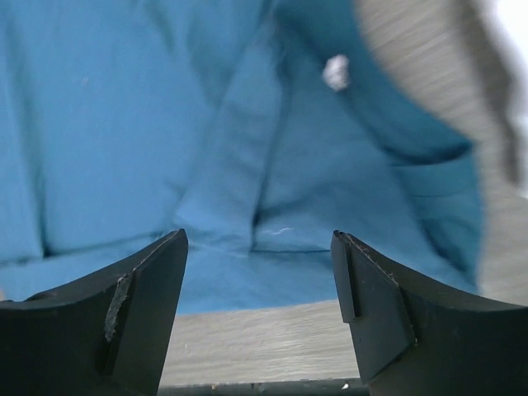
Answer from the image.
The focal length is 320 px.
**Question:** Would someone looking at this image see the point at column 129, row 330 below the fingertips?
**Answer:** Yes

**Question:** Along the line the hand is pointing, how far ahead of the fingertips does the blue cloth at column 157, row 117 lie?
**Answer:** 13.8 cm

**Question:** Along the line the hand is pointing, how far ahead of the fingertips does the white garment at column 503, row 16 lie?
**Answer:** 8.3 cm

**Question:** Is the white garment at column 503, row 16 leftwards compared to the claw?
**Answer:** No

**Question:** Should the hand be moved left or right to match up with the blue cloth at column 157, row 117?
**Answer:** Left

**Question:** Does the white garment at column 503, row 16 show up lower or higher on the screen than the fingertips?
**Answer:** Higher

